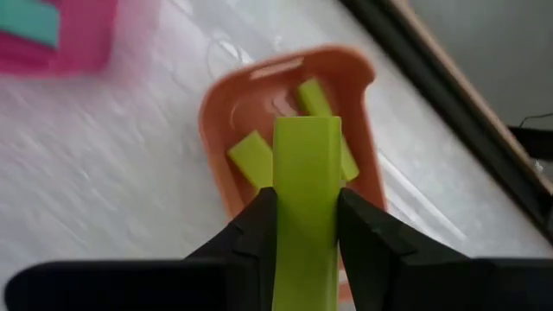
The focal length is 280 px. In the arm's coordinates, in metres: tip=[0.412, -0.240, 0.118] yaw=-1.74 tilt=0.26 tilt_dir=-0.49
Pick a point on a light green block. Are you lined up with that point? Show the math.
Light green block: at (306, 199)
Where the gripper would land: (303, 204)
Gap right in the picture ≈ -0.002 m
Gap up in the picture ≈ 0.006 m
Picture right, in the arm's axes = (cos(yaw), sin(yaw)) = (cos(-1.74), sin(-1.74)) = (-0.168, -0.986)
Picture up, in the arm's axes = (-sin(yaw), cos(yaw)) = (0.986, -0.168)
Move = gap right * picture right + gap up * picture up = -0.002 * (-0.168, -0.986) + 0.006 * (0.986, -0.168) = (0.006, 0.001) m
Target = tip + move = (0.412, -0.240) + (0.006, 0.001) = (0.418, -0.239) m
Distance to move = sqrt(0.006^2 + 0.001^2) = 0.006 m
Lined up (within 0.02 m)? 0.006 < 0.02, so yes
